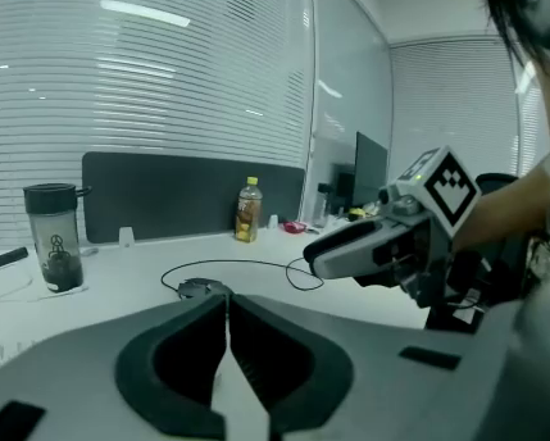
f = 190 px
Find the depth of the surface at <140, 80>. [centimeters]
Maybe 35.1 cm.
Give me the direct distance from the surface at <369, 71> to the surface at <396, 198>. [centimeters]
Straight line: 161.9 cm.
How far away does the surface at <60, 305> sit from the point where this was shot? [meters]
Estimated at 0.190 m.
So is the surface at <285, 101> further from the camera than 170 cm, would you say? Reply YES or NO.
NO
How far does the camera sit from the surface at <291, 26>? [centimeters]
It's about 64.8 cm away.
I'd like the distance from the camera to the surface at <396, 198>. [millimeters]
Somewhere near 218 mm.
